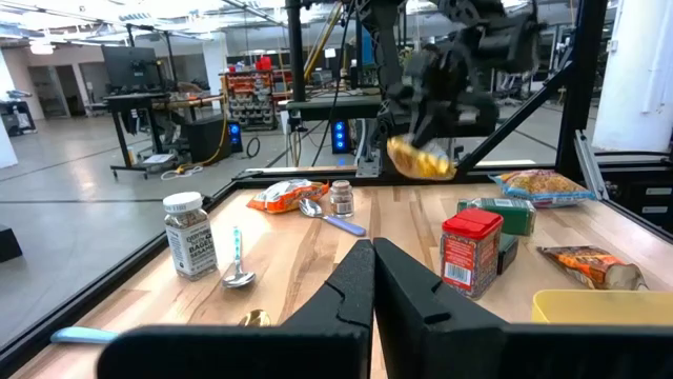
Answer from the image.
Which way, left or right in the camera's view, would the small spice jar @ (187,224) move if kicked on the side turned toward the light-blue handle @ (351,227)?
left

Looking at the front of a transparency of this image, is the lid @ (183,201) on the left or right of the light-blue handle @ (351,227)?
left

